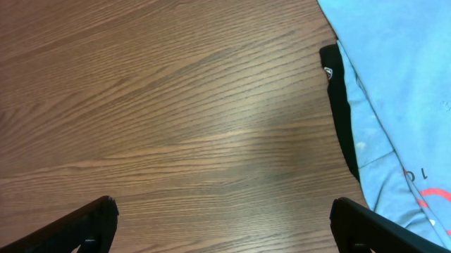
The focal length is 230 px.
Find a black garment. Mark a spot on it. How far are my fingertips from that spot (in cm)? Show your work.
Where the fingertips would meet: at (222, 209), depth ≈ 9.5 cm
Black garment: at (329, 52), depth ≈ 28.9 cm
Ahead = object depth - fingertip depth = 28.9 - 9.5 = 19.4 cm
Right of the fingertips ≈ 13.5 cm
Down from the fingertips ≈ -12.8 cm
Straight-line distance = sqrt(ahead^2 + right^2 + down^2) = sqrt(19.4^2 + 13.5^2 + (-12.8)^2) = 26.9 cm
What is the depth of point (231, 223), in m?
0.351
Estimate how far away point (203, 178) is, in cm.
35.4
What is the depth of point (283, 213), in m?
0.332
